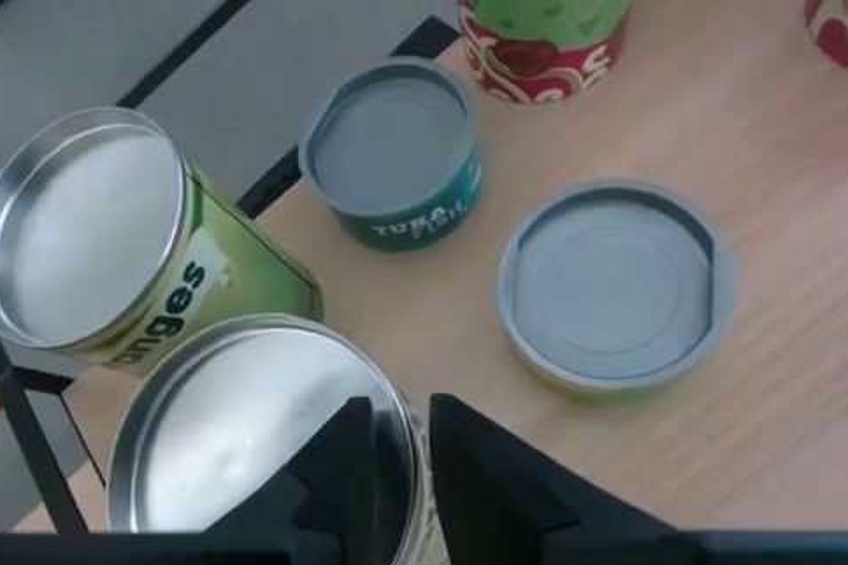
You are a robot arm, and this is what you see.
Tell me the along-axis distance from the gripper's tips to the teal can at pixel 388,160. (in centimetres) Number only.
11.8
